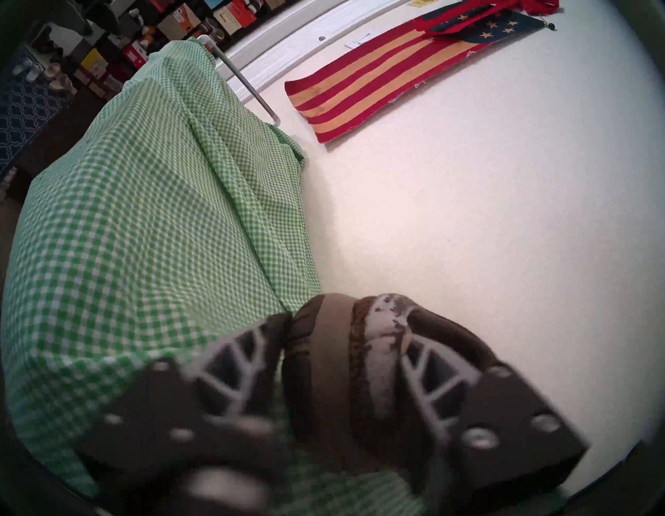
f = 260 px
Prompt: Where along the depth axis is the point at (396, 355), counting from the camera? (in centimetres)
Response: Maybe 9.3 cm.

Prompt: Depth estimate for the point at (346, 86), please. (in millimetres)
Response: That's 660 mm.

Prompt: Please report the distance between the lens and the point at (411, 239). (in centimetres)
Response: Roughly 39.5 cm.

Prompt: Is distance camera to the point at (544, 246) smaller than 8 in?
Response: No

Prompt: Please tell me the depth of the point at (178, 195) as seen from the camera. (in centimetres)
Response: Estimated at 19.4 cm.

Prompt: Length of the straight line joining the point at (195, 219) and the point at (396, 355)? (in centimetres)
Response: Close to 18.8 cm.

